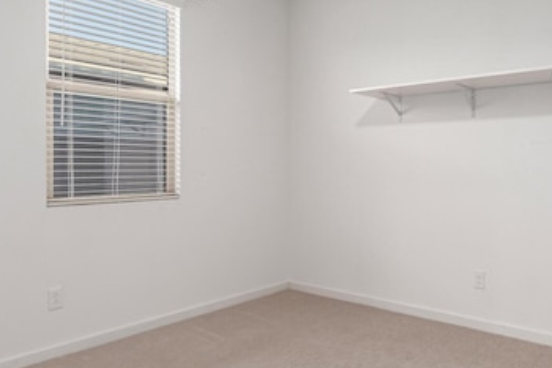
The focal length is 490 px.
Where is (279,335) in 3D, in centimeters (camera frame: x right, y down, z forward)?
(4, 101, 338)

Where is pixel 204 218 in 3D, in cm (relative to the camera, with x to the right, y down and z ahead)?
(-53, 26, 395)

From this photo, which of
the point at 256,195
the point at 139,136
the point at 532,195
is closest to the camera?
the point at 532,195

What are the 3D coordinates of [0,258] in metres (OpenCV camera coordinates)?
(-1.48, 0.40, 2.98)

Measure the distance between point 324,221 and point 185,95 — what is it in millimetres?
1570

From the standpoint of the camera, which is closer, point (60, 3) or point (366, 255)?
point (60, 3)

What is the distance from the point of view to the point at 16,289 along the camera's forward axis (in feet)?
9.97

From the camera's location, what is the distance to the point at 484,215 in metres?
3.24

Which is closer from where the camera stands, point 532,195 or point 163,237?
point 532,195

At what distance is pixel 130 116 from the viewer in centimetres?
354

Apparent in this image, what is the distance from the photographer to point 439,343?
10.1 ft

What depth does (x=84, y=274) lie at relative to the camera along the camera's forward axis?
3.32 meters

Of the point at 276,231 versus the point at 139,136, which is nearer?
the point at 139,136

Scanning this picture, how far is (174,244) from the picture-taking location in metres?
3.77

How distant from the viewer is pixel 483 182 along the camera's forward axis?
10.6 ft

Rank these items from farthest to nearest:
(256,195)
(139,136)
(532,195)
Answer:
1. (256,195)
2. (139,136)
3. (532,195)

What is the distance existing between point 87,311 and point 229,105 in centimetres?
180

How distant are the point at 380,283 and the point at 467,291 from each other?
29.3 inches

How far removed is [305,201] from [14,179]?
226cm

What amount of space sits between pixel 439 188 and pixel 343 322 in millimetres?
1195

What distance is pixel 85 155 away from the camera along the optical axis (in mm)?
3346

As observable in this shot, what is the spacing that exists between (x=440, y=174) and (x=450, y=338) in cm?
113

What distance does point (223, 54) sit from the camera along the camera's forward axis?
4008mm
